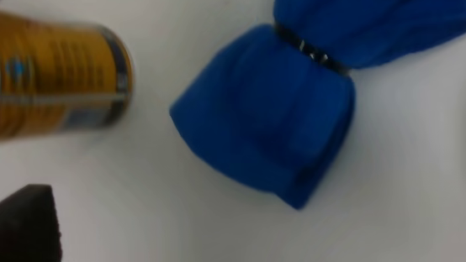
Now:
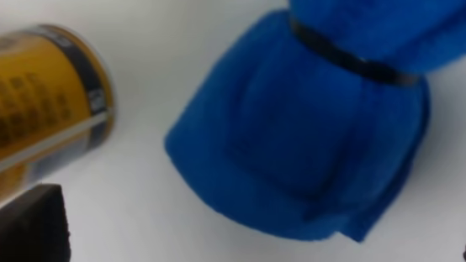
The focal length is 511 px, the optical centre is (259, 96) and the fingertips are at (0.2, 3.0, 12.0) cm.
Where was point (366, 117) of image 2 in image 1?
[311, 88]
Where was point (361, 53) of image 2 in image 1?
[312, 40]
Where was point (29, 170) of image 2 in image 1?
[65, 116]
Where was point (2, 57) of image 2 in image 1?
[69, 29]
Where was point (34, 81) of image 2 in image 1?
[86, 51]
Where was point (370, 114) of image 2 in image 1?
[314, 86]
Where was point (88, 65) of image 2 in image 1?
[121, 57]
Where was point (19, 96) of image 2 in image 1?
[75, 56]
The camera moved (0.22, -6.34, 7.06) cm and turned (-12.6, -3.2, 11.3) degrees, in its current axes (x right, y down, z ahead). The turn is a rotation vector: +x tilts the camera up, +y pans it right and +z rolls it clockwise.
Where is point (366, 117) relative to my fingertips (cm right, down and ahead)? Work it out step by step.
Match in image 1: (311, 88)
Lens distortion: small
Corrected for the turn = (311, 88) rotated by (12.6, 3.2, -11.3) degrees = (328, -40)
Parallax in y = -40 - 117 = -157 px
Pixels from centre = -40 - 96 = -136 px
Depth = (focal length * move down - pixels from centre * move ahead) / parallax = (511 * (-6.34) - (-136) * 7.06) / (-157) = (-3239.74 - (-960.16)) / (-157) = -2279.58 / (-157) = 14.5 cm
Right of the camera = (x - centre x) * depth / focal length = (366 - 259) * 14.5 / 511 = 3.0 cm
Down from the camera = (y - centre y) * depth / focal length = (117 - 96) * 14.5 / 511 = 0.6 cm
From the fingertips = (right, down, depth) - fingertips = (3.0, 0.6, 14.5) - (0.2, 3.0, 12.0) = (2.8, -2.4, 2.5) cm
Between the fingers? no
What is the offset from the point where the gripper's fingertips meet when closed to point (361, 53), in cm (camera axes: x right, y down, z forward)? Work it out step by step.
Match in image 1: (312, 40)
Lens distortion: small
Corrected for the turn = (312, 40) rotated by (12.6, 3.2, -11.3) degrees = (320, -92)
Parallax in y = -92 - 53 = -145 px
Pixels from centre = -92 - 96 = -188 px
Depth = (focal length * move down - pixels from centre * move ahead) / parallax = (511 * (-6.34) - (-188) * 7.06) / (-145) = (-3239.74 - (-1327.28)) / (-145) = -1912.46 / (-145) = 13.2 cm
Right of the camera = (x - centre x) * depth / focal length = (361 - 259) * 13.2 / 511 = 2.6 cm
Down from the camera = (y - centre y) * depth / focal length = (53 - 96) * 13.2 / 511 = -1.1 cm
From the fingertips = (right, down, depth) - fingertips = (2.6, -1.1, 13.2) - (0.2, 3.0, 12.0) = (2.4, -4.1, 1.2) cm
Between the fingers? no
